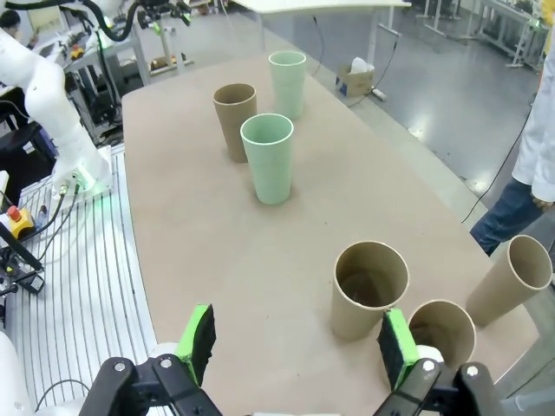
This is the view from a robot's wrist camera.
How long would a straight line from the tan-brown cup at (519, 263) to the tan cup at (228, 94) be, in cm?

Somewhere around 62.5 cm.

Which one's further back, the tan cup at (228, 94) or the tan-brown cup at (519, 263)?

The tan cup is more distant.

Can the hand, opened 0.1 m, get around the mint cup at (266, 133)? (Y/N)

Y.

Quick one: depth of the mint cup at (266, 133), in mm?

The mint cup at (266, 133) sits about 554 mm away.

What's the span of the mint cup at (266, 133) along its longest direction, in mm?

Around 173 mm, longest side.

